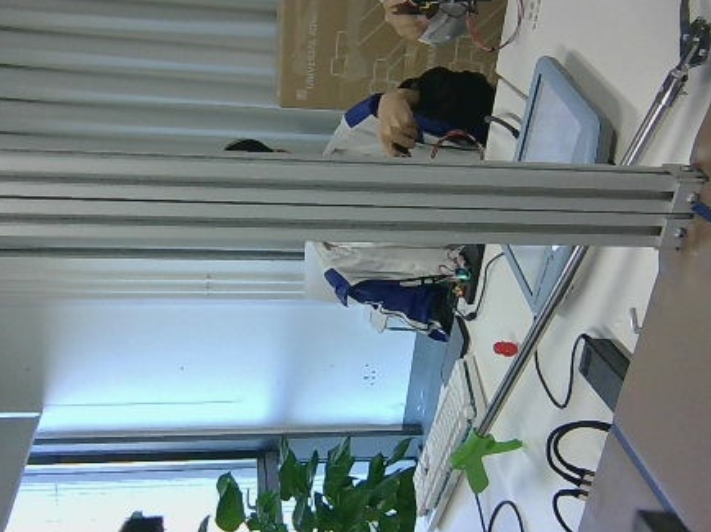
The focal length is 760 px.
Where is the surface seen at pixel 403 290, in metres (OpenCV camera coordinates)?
(0.109, 0.056, 1.728)

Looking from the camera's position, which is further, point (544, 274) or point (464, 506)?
point (464, 506)

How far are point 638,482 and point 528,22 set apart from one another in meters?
0.72

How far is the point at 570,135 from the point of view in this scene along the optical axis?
36.67 inches

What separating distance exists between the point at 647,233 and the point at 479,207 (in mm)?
146

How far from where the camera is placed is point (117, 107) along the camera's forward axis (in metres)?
3.37

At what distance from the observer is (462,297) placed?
1.39 meters

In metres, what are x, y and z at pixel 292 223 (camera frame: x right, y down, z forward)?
(-0.047, -0.032, 0.565)

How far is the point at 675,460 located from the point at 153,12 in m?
3.08

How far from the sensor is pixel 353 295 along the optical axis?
1755 mm

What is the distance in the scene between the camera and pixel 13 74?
10.716 ft

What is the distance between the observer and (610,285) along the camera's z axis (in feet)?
2.94

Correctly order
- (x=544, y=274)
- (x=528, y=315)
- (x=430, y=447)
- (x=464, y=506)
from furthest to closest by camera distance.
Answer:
1. (x=430, y=447)
2. (x=464, y=506)
3. (x=528, y=315)
4. (x=544, y=274)

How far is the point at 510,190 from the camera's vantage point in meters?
0.58

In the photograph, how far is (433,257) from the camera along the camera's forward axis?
5.454ft

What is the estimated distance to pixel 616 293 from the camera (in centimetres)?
88.4

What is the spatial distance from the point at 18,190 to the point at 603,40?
701 millimetres

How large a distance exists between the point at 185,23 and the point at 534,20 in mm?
2449

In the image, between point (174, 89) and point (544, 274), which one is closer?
point (544, 274)

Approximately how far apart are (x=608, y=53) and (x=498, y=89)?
36.1 cm

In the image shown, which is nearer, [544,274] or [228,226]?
[228,226]

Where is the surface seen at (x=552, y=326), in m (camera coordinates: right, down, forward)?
(0.270, 0.083, 1.050)

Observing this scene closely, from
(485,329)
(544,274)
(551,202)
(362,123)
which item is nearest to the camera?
(551,202)
